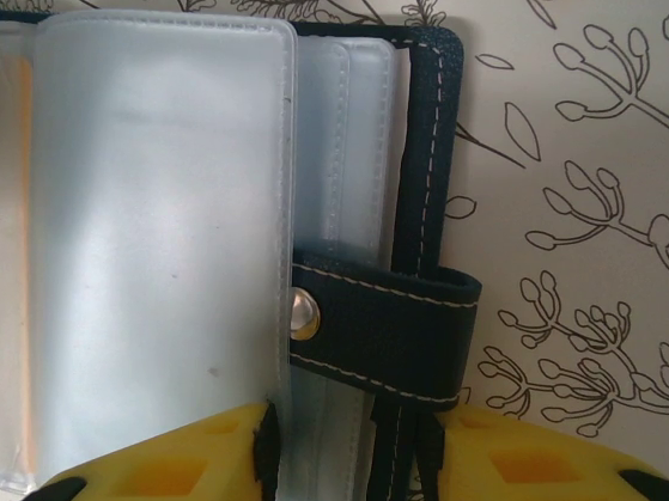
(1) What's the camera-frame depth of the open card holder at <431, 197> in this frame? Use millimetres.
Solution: About 81 millimetres
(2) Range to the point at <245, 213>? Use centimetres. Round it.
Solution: About 8 centimetres
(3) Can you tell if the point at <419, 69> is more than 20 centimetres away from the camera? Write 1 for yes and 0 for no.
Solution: 0
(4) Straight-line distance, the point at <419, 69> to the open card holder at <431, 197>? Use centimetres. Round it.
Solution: About 2 centimetres
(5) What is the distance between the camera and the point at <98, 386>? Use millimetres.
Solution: About 92 millimetres
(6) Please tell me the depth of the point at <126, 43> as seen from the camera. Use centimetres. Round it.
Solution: About 8 centimetres
